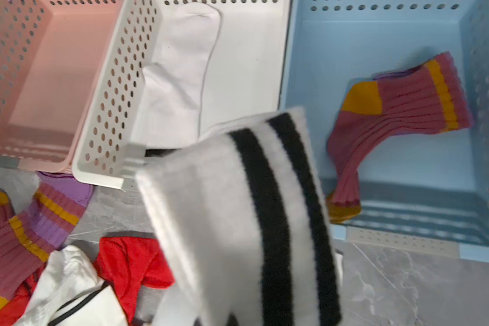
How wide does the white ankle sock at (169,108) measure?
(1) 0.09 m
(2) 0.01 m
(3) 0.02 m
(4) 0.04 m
1
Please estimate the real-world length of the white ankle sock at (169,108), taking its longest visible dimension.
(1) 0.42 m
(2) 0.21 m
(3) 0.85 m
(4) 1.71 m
2
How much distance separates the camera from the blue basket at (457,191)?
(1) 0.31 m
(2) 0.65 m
1
